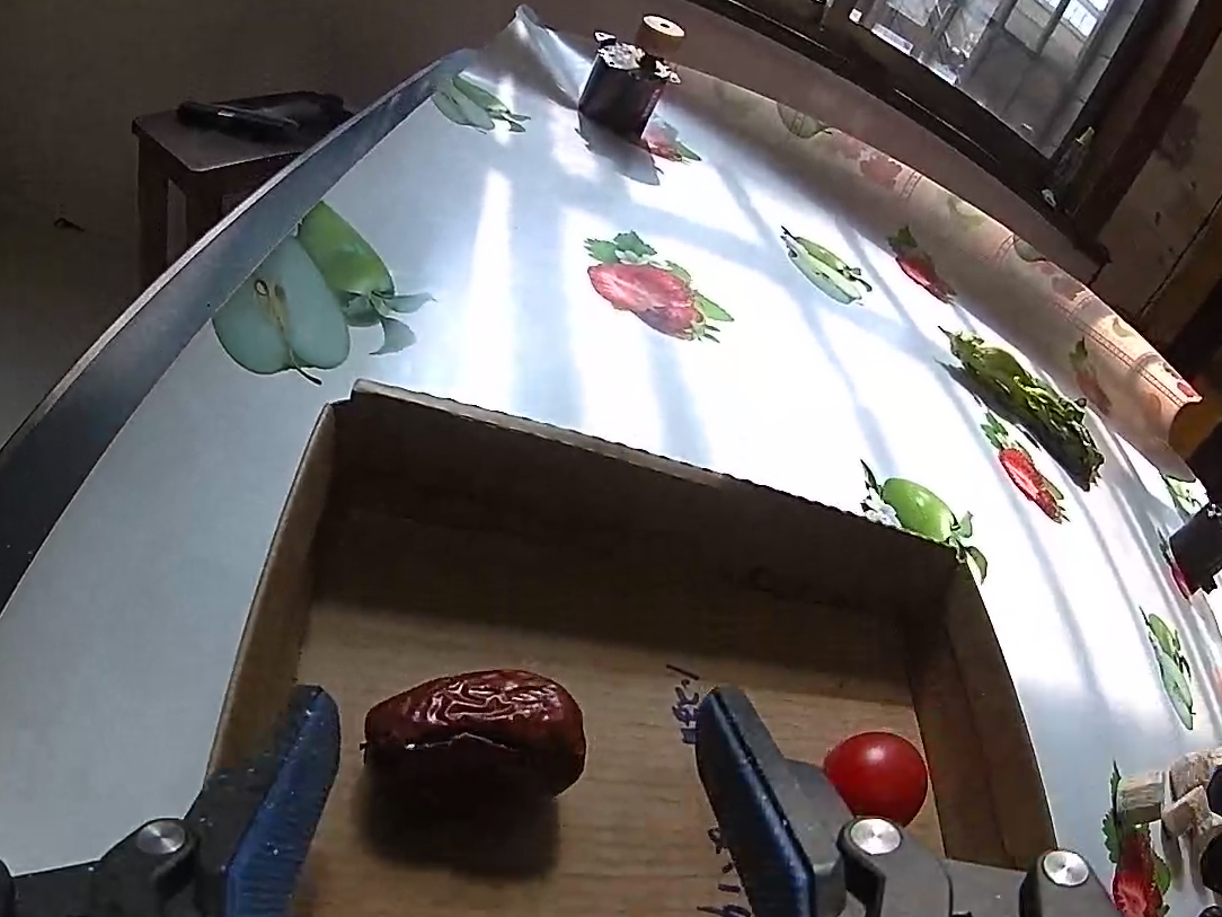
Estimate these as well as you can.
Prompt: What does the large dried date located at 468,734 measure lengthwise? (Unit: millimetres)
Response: 43 millimetres.

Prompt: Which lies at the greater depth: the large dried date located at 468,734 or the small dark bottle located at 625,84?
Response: The small dark bottle.

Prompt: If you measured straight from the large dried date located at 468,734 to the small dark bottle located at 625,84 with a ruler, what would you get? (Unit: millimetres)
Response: 481 millimetres.

